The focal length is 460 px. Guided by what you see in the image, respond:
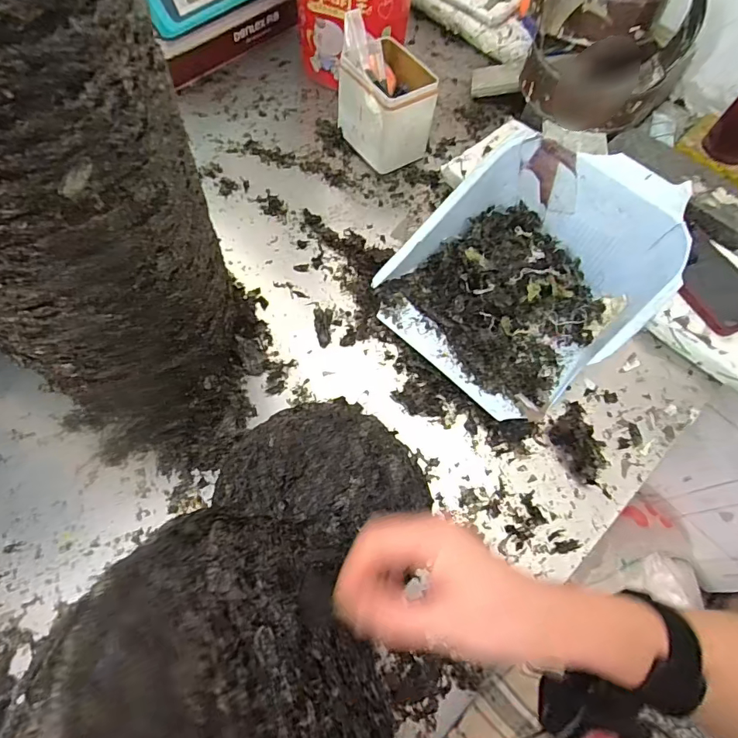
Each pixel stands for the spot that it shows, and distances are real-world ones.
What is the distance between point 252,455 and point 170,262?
20.7cm

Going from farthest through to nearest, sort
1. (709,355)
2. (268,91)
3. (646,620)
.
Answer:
(268,91)
(709,355)
(646,620)

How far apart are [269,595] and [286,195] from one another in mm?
501

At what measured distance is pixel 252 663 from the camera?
9.44 inches

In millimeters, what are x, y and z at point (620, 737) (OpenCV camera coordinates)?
(151, 222, 285)

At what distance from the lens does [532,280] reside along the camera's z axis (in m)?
0.535

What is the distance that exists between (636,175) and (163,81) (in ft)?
1.429

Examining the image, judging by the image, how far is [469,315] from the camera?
20.87 inches

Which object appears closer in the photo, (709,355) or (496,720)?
(496,720)

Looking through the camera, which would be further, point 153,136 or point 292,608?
point 292,608

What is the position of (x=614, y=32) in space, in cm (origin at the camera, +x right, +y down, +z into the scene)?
(30.0, -41.2, 57.2)

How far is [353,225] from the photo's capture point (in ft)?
1.967

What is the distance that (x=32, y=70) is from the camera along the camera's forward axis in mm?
176

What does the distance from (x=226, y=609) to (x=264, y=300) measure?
1.209 ft

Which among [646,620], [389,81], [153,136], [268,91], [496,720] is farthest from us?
[268,91]

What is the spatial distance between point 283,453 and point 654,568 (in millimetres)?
932

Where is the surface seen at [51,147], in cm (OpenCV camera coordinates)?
(-14.0, -9.8, 19.8)

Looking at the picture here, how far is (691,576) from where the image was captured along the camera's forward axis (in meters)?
1.026

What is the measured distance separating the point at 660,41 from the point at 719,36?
0.085m

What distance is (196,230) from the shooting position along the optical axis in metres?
0.338

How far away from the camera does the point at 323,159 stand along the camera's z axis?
0.645 meters

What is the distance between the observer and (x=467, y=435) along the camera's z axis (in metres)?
0.487

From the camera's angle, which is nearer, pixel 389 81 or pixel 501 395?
pixel 501 395
